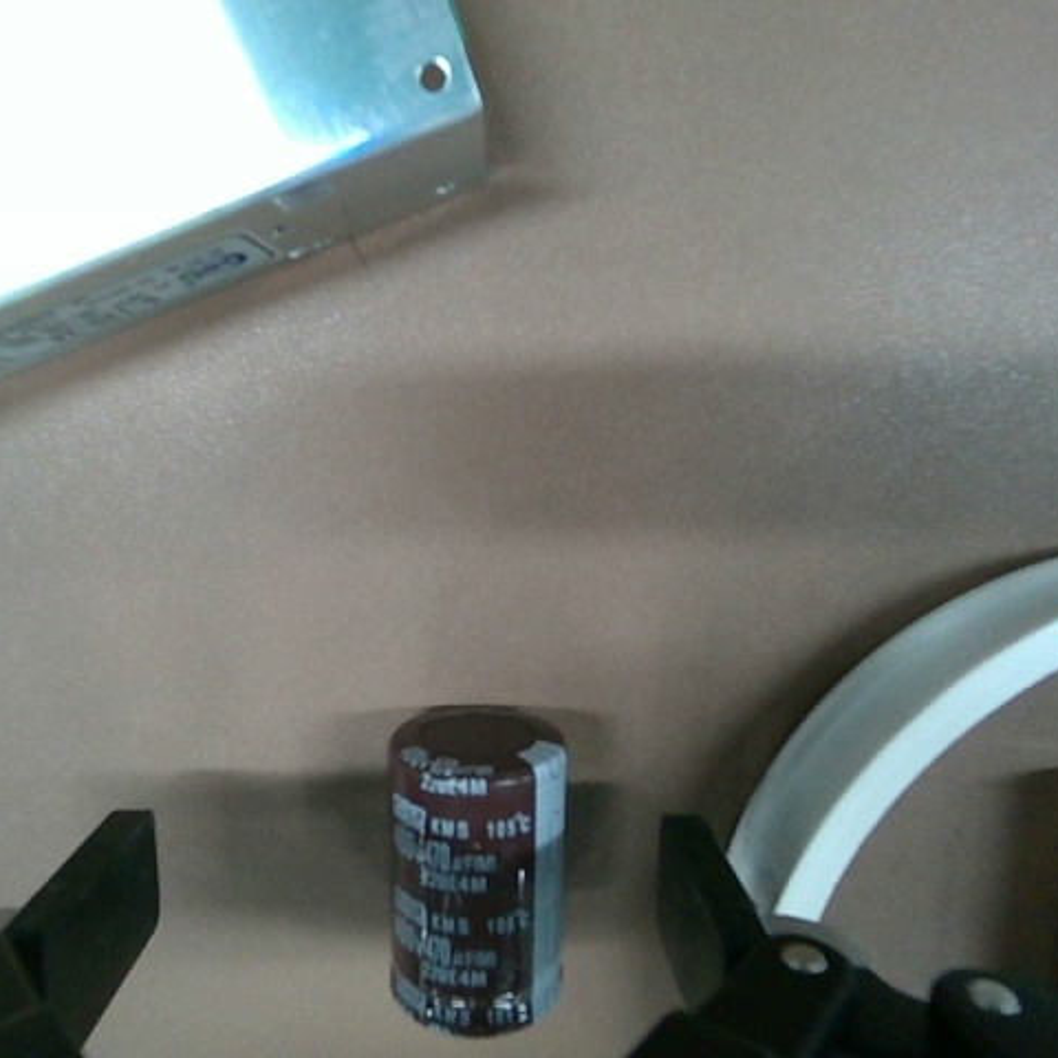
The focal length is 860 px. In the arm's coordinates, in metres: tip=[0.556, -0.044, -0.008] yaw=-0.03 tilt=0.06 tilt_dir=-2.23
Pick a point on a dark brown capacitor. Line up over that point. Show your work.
Dark brown capacitor: pixel (477, 884)
Going straight down, the gripper lands at: (407, 861)
Gap right in the image ≈ 0.014 m
Gap up in the image ≈ 0.014 m, after correcting for the viewing angle (in raw pixels, the point is below the landing spot)
Image right, in the arm's axes = (cos(yaw), sin(yaw)) = (cos(-0.03), sin(-0.03)) = (1.000, -0.030)
Image up, in the arm's axes = (-sin(yaw), cos(yaw)) = (0.030, 1.000)
Move = gap right × image right + gap up × image up = 0.014 × (1.000, -0.030) + 0.014 × (0.030, 1.000) = (0.014, 0.014) m
Goal = tip + move = (0.556, -0.044) + (0.014, 0.014) = (0.570, -0.030) m
Distance to move = √(0.014² + 0.014²) = 0.01980 m
Lined up before the move (within 0.02 m)? 0.01980 < 0.02, so yes
